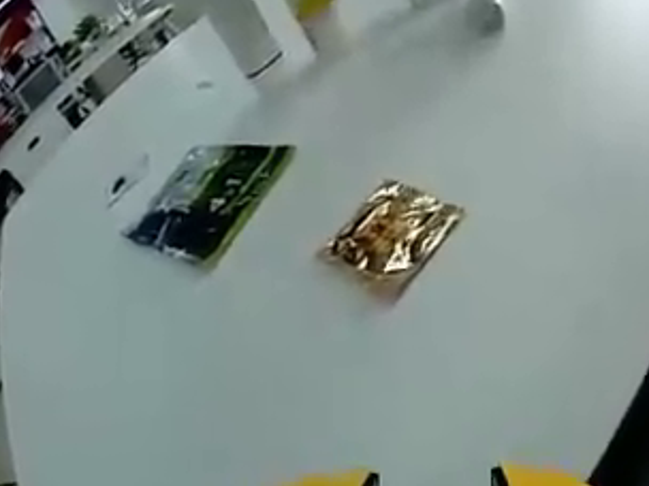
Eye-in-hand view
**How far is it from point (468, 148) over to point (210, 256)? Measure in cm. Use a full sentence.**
The actual distance between point (468, 148) and point (210, 256) is close to 18.5 centimetres.

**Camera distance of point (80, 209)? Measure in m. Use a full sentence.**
The range from the camera to point (80, 209) is 0.543 metres.

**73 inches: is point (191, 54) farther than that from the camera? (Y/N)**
N

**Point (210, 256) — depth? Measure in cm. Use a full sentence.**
Point (210, 256) lies at roughly 30.9 centimetres from the camera.

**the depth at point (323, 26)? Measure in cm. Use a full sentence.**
In this image, the depth of point (323, 26) is roughly 41.7 centimetres.

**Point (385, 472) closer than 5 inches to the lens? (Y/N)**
N

